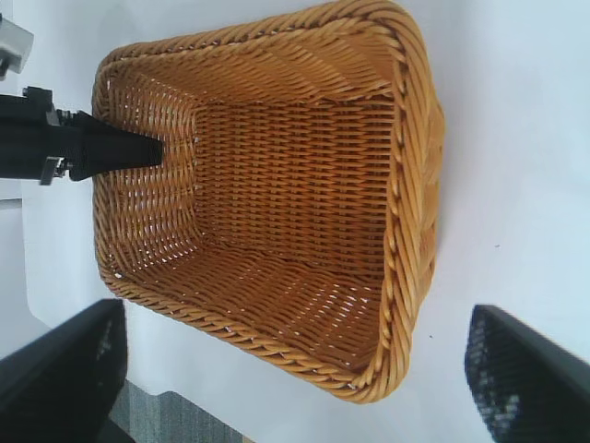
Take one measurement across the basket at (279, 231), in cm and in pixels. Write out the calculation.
Real size ≈ 18.7 cm
Edge pixels: (267, 18), (270, 362)
Size in pixels = √((270 - 267)² + (362 - 18)²) = 344 px
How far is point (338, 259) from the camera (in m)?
0.332
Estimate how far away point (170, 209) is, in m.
0.416
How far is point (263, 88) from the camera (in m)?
0.332
